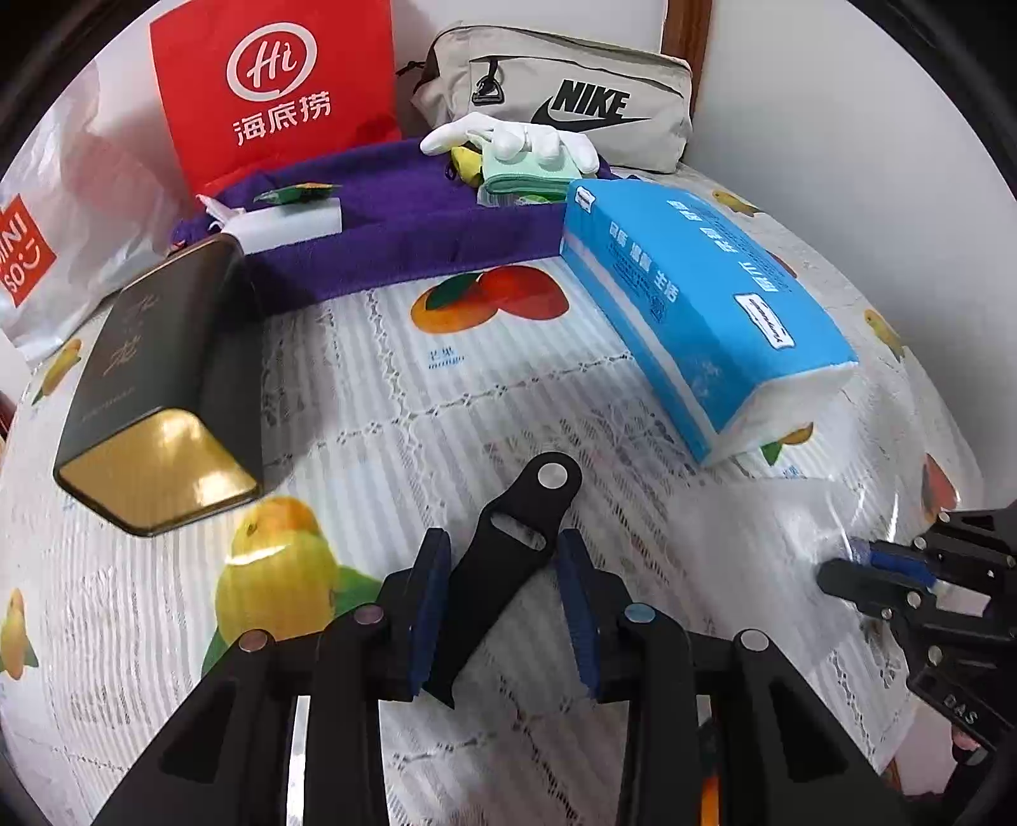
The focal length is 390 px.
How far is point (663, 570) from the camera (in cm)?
12.3
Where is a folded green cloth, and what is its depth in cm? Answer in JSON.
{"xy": [525, 175], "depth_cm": 21.0}
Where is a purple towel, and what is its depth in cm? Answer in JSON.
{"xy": [407, 234], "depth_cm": 18.2}
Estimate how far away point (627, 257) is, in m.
0.153
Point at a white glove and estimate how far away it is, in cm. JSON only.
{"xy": [508, 136], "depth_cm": 21.5}
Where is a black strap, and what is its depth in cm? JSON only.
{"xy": [501, 558], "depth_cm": 12.3}
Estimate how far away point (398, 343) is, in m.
0.178
